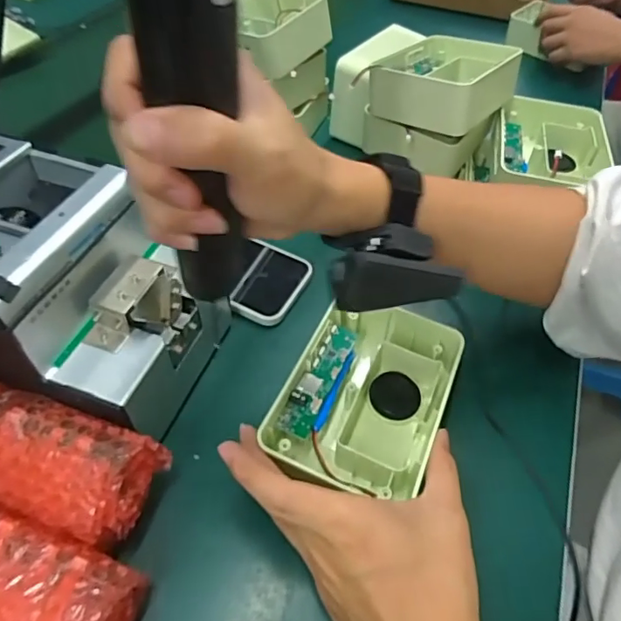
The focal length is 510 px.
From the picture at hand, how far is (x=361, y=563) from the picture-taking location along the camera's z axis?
0.913 ft

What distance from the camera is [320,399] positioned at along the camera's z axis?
0.369m

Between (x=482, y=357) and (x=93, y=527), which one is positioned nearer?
(x=93, y=527)

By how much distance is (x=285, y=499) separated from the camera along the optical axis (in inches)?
11.30

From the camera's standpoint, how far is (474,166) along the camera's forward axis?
533mm

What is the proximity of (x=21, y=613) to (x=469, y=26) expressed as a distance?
976mm

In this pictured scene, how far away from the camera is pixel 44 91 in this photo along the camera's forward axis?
80.0cm

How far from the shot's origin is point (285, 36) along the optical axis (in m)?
0.478

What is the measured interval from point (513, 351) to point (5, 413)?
355mm

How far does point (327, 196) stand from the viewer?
0.797 feet

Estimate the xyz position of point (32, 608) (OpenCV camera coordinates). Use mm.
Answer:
(-130, 137, 280)

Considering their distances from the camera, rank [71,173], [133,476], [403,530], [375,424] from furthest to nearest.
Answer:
[375,424]
[71,173]
[133,476]
[403,530]

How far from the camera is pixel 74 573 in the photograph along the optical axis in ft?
0.958

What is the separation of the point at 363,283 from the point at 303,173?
6.9 cm

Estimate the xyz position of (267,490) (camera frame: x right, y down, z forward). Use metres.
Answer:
(-0.020, 0.091, 0.289)

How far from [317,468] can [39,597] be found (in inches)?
6.43

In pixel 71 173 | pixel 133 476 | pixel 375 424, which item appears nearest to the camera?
pixel 133 476

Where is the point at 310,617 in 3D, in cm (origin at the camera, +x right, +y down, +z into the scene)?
(0.4, 17.3, 32.8)

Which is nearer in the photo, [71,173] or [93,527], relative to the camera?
[93,527]

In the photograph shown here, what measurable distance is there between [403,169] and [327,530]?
0.641ft

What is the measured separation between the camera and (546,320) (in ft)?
1.204

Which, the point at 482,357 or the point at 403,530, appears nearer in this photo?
the point at 403,530

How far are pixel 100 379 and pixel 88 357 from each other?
1.8 centimetres
